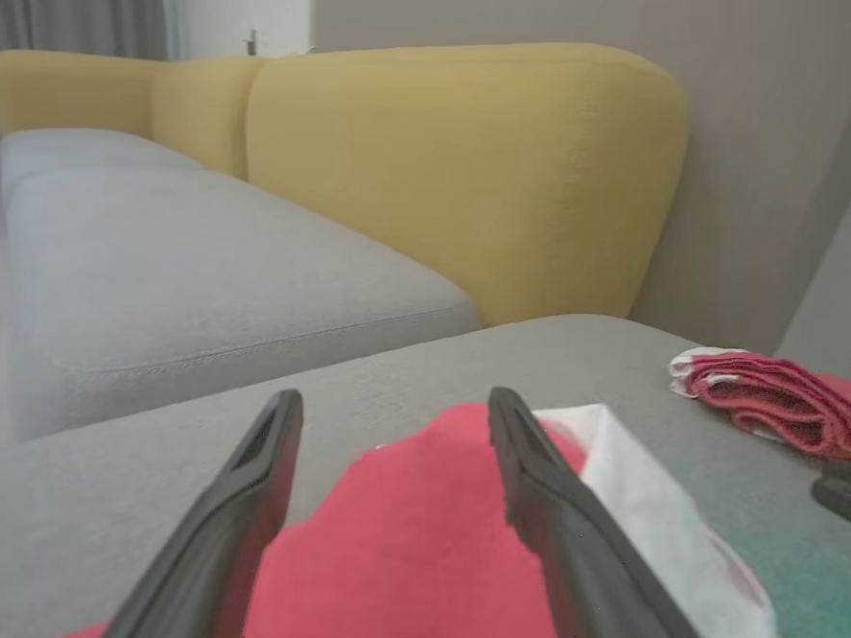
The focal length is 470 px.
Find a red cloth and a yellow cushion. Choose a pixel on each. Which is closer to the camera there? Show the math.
Red cloth: at (838, 418), depth ~ 30.1 cm
Yellow cushion: at (488, 154), depth ~ 68.5 cm
Compare the depths: 30.1 < 68.5
Answer: red cloth
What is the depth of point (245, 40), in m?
1.956
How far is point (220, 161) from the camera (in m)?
1.535
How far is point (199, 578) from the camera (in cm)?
6.4
